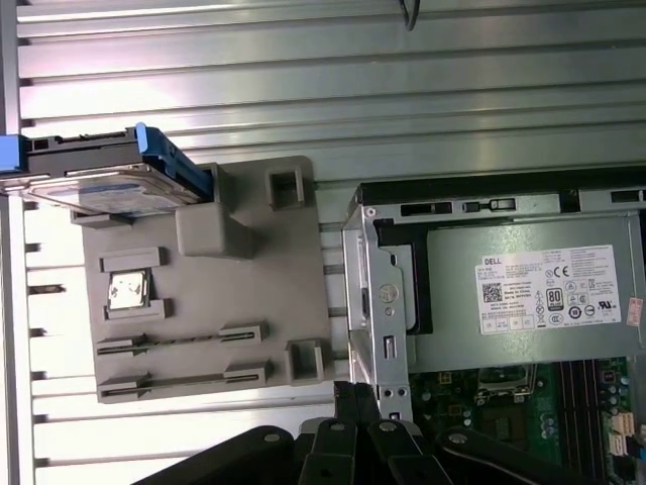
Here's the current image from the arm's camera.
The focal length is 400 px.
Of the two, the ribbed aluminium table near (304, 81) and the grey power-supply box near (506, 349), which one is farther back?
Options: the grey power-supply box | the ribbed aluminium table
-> the ribbed aluminium table
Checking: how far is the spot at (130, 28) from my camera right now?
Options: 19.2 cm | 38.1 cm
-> 38.1 cm
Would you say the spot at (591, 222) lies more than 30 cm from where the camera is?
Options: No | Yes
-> No
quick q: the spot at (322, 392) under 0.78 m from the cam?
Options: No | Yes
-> Yes
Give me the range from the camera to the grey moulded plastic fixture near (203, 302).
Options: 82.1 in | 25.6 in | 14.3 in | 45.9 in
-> 14.3 in
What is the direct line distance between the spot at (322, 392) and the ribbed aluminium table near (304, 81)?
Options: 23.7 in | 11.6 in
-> 11.6 in
